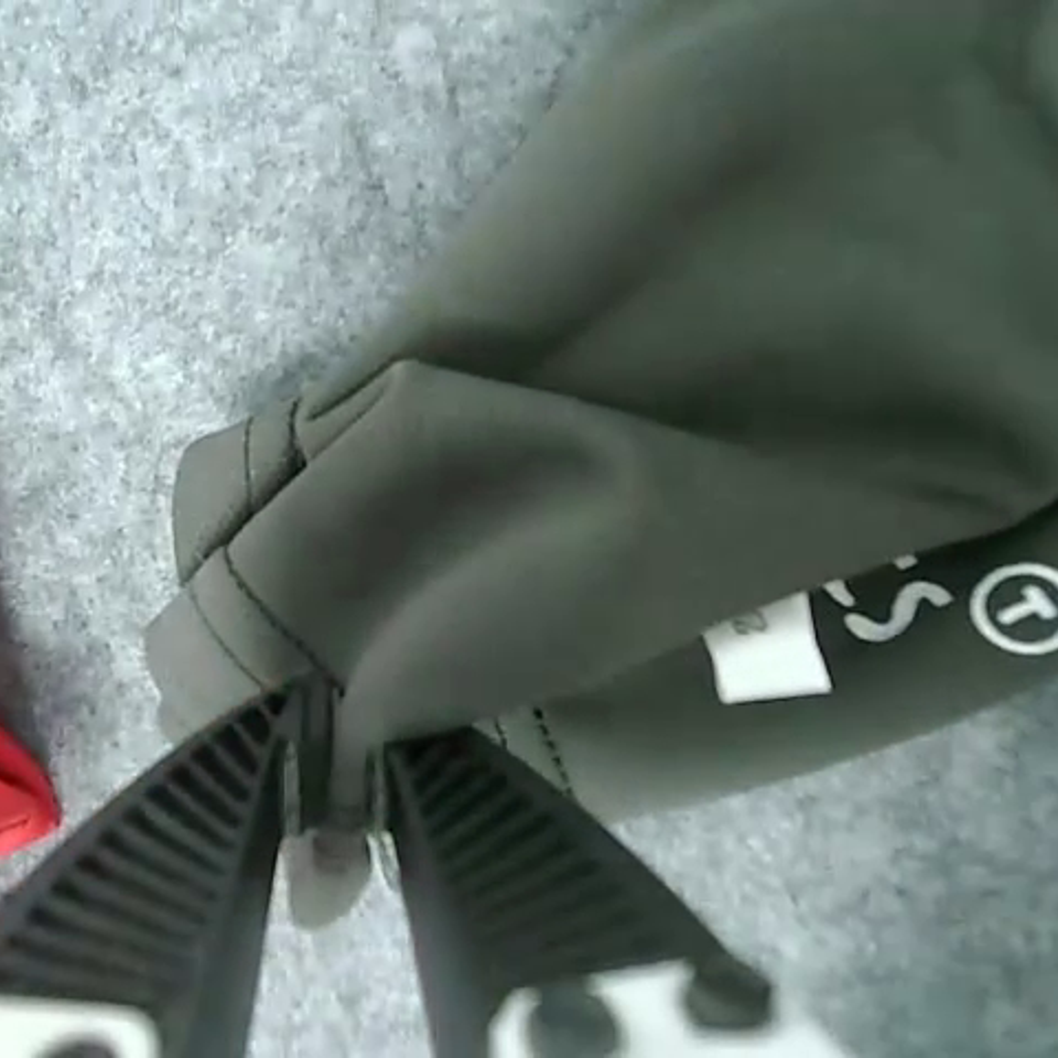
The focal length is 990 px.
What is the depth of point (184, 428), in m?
0.171
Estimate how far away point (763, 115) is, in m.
0.133
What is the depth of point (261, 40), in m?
0.159
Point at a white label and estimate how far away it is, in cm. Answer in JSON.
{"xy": [768, 651], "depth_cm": 13.6}
